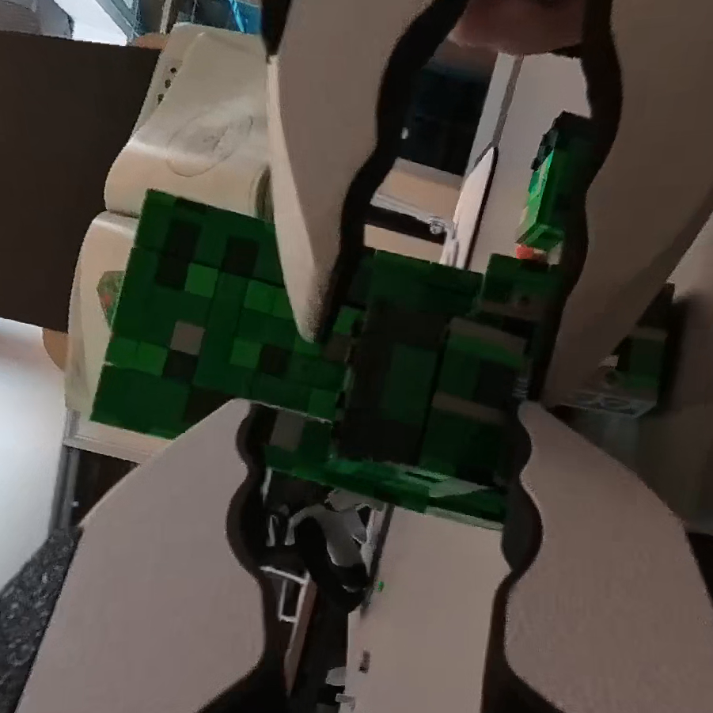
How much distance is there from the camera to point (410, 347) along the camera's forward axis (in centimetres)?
13.0

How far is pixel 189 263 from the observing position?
0.181 m

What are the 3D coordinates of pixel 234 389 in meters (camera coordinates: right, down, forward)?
(-0.033, 0.011, 0.177)

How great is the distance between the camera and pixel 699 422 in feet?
0.464

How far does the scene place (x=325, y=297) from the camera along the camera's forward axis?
139 millimetres

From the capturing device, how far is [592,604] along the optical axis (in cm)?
7.5

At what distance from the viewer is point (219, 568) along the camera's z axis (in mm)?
82

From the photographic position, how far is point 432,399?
0.128m

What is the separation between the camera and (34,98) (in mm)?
695

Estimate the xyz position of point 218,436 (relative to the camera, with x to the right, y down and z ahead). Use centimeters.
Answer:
(-2.4, 1.5, 11.2)

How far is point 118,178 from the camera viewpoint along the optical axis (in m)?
0.633
